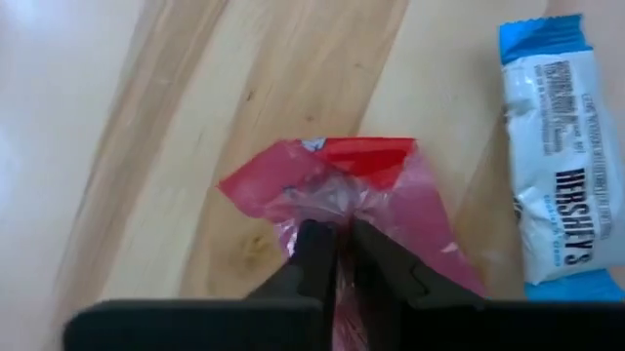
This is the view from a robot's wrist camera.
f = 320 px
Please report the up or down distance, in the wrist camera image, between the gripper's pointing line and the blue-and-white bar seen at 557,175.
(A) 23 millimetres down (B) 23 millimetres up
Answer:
B
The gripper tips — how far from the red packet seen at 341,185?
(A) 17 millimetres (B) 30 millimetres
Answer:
A
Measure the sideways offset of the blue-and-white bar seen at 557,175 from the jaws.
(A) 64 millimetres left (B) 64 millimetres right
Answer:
B
